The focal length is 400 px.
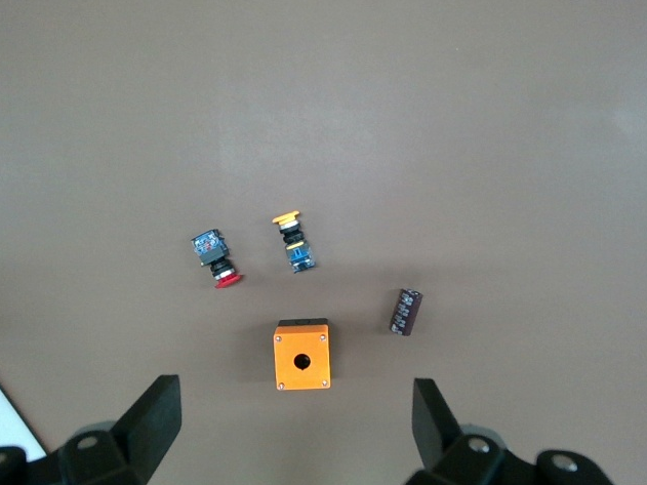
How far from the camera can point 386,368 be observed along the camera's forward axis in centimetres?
59.3

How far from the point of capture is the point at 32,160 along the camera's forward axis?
1.814 ft

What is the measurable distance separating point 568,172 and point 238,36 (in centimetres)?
49.7

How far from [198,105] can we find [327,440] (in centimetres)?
52.9

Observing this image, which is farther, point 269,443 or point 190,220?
point 269,443

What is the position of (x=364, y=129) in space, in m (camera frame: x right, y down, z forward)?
(0.057, -0.156, 0.549)

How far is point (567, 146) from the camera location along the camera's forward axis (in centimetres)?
55.2

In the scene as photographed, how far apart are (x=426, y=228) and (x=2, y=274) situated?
2.018ft

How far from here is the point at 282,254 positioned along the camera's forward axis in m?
0.571

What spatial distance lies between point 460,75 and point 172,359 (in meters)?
0.579

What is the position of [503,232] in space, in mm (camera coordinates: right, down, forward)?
(260, -15, 567)

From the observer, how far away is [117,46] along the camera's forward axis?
535mm

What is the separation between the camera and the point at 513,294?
579 millimetres

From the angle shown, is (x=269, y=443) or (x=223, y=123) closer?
(x=223, y=123)

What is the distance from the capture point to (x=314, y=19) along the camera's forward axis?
1.740ft

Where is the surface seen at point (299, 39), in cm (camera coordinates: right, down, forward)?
(-3.2, -27.4, 53.4)

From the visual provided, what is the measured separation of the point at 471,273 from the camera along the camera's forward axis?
574 millimetres

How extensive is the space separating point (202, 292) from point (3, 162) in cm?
32.9

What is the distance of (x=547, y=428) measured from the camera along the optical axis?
60.5 centimetres

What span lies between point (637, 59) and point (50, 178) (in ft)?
2.723

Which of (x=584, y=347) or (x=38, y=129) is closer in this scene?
(x=38, y=129)
